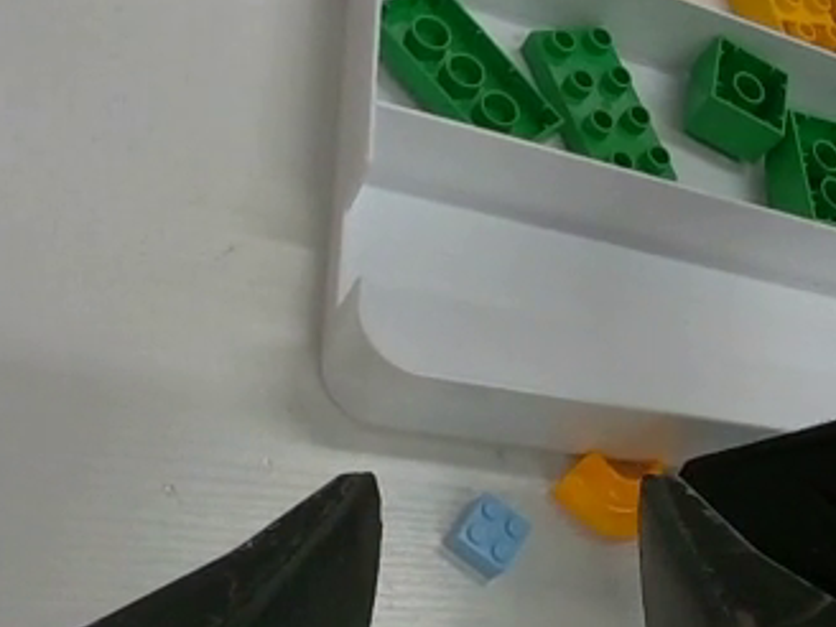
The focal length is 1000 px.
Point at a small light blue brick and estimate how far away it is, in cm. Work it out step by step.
Position in the image: (490, 531)
Edge pixels: (467, 565), (510, 508)
Apparent span = √((510 − 467)² + (565 − 508)²) = 71 px
Real span ≈ 1.9 cm
Distance from the camera = focal length × real span / apparent span = 1000 × 1.9 / 71 = 26.8 cm
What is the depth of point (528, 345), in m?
0.296
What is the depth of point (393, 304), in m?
0.280
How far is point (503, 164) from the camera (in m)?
0.288
